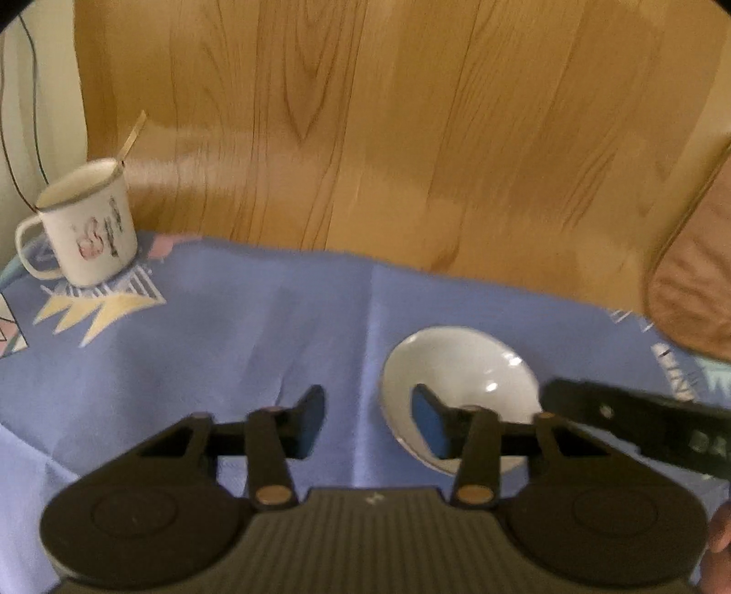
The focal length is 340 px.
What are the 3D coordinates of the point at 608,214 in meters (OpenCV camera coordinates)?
(0.260, -0.109, 0.300)

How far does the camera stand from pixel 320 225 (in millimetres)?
304

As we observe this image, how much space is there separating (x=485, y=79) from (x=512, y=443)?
277mm

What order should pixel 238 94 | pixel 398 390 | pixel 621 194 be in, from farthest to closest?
1. pixel 621 194
2. pixel 238 94
3. pixel 398 390

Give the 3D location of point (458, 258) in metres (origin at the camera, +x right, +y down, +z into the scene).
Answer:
(0.081, -0.051, 0.317)

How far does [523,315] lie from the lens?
27.4 centimetres

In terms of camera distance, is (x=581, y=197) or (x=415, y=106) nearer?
(x=415, y=106)

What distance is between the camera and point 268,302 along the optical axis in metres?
0.24

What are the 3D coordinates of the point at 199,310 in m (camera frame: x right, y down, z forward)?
(-0.123, -0.002, 0.218)

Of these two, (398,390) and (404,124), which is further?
(404,124)

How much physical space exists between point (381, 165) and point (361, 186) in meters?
0.03

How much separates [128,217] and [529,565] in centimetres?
32.8

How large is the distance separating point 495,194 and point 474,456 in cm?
29.0

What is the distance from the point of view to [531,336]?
257 mm

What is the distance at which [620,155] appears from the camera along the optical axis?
250mm

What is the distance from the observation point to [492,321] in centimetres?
26.0

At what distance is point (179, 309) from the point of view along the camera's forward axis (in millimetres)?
215

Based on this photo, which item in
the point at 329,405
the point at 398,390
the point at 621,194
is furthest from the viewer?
the point at 621,194

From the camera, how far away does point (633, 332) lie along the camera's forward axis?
0.961 feet

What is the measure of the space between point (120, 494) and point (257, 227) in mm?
281

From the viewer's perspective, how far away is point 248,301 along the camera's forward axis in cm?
23.2

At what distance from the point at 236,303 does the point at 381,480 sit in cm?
15.4

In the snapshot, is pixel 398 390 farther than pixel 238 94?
No
